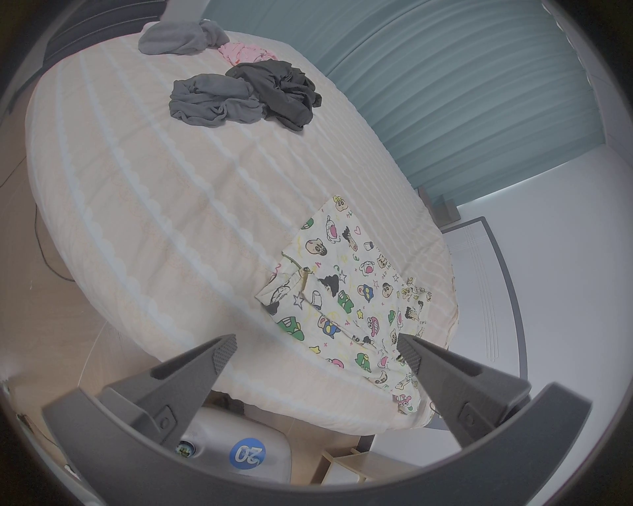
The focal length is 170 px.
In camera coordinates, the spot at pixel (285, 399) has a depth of 0.20 m.
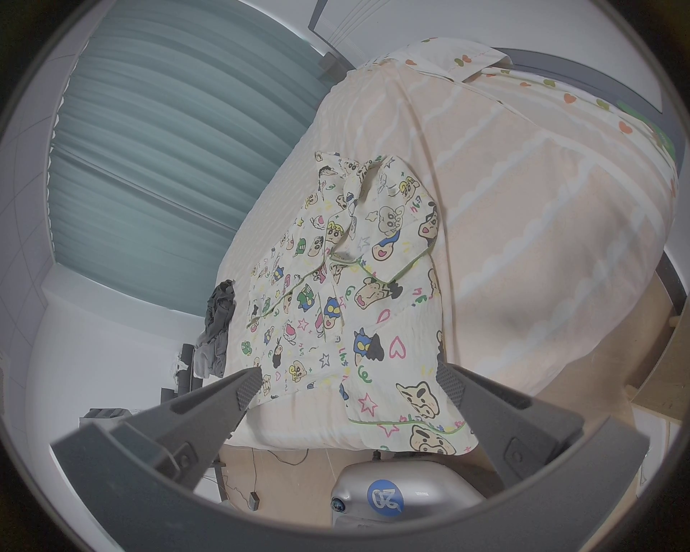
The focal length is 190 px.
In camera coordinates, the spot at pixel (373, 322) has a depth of 0.21 m.
